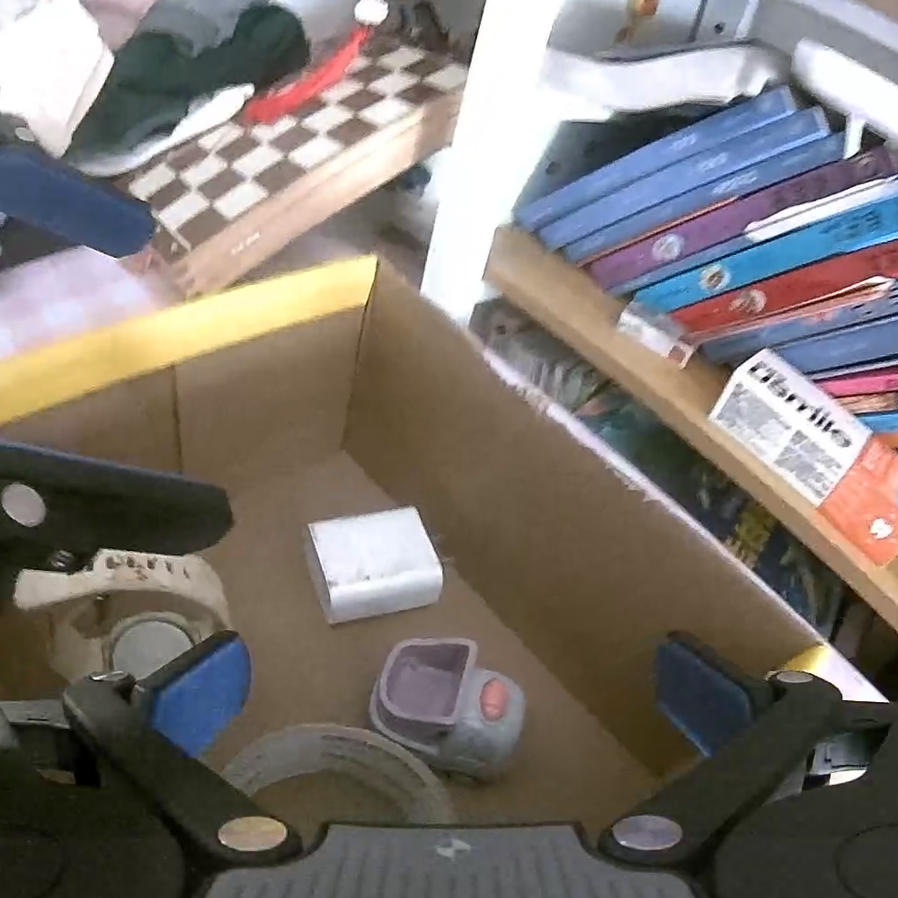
How far into the scene is the box at (561, 511), counting from the camera? Use a full sentence.
Answer: The range from the camera to the box at (561, 511) is 0.248 metres.
Could you tell me how far apart the box at (561, 511) and the charger at (372, 564) really are? Use a full sentence.
Answer: As the crow flies, the box at (561, 511) to the charger at (372, 564) is 0.085 metres.
What's the actual width across the charger at (372, 564)? Use a full sentence.
Answer: Edge to edge, the charger at (372, 564) spans 0.055 metres.
